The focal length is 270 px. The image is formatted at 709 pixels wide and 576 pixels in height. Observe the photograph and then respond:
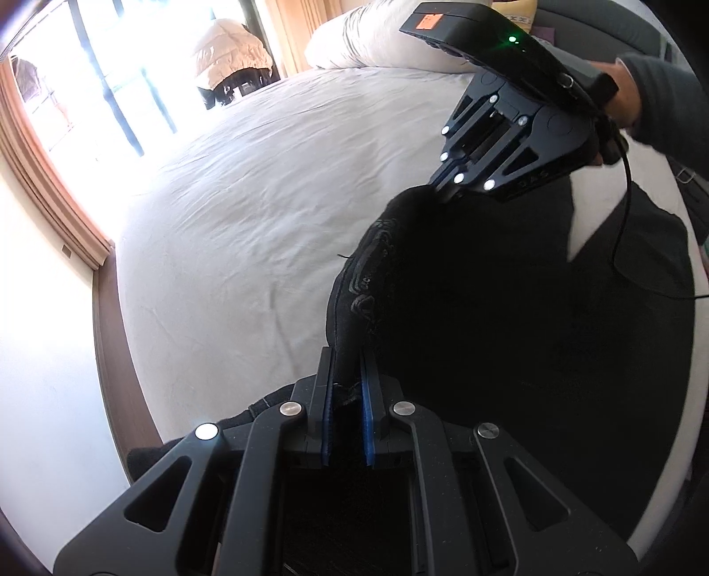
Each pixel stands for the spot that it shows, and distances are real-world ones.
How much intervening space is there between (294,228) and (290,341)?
0.15m

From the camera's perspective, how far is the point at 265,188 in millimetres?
389

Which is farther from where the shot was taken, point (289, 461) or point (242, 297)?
point (242, 297)

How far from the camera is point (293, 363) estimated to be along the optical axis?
0.22 meters

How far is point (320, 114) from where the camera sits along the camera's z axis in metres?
0.55

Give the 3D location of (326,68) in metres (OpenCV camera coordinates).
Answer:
(-0.098, -1.023, 0.979)

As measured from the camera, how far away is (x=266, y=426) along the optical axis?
0.07 meters

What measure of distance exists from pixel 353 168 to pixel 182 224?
0.29m

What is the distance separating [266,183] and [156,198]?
0.31 meters

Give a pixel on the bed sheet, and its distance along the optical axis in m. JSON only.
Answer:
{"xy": [243, 212], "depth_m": 0.362}

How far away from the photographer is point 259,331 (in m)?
0.24

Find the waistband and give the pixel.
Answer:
(363,274)

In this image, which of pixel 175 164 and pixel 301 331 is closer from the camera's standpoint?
pixel 301 331

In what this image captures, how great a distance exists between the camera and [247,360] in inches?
8.99

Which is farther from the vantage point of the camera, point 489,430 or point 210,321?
point 210,321

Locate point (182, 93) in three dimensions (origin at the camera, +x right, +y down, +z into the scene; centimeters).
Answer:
(-123.9, -145.6, 138.4)

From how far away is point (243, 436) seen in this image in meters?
0.07

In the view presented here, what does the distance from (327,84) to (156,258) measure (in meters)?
0.79

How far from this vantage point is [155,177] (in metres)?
0.57
